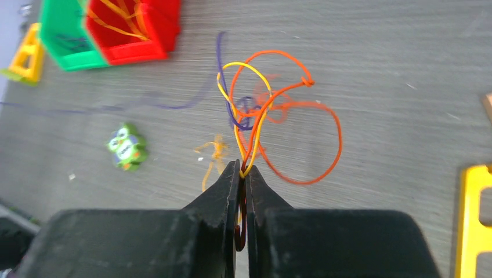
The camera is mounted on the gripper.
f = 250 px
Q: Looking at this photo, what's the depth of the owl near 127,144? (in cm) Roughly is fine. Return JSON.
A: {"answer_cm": 38}
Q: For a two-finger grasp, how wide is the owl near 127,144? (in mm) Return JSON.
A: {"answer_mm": 58}
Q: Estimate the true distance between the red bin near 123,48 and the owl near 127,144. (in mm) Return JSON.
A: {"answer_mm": 146}
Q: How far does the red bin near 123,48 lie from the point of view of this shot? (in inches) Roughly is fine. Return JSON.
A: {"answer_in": 15}
